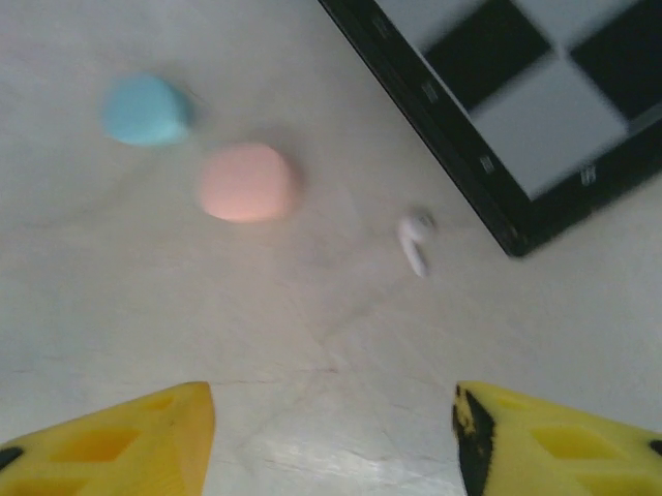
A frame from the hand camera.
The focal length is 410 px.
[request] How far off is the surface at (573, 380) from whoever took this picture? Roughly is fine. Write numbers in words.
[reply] Nineteen centimetres.
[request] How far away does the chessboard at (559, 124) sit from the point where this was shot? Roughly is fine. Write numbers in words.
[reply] Fifteen centimetres.
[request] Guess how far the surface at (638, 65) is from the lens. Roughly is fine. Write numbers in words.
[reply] Fifteen centimetres.
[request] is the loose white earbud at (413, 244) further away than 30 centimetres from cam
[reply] No.
